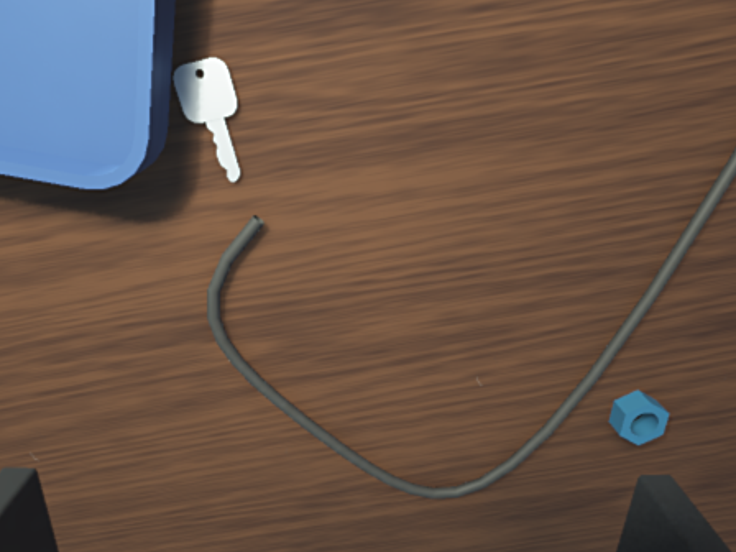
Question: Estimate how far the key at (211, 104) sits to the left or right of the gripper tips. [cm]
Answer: Something like 5.9 centimeters left.

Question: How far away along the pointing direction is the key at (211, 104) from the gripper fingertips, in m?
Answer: Close to 0.174 meters.

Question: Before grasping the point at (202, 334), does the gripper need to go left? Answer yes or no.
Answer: yes

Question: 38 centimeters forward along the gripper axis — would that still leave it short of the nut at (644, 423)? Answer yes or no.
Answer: no

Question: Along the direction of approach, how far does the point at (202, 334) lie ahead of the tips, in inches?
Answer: Around 7.0 inches forward.

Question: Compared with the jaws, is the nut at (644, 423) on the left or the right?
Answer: Going by the photo, right.

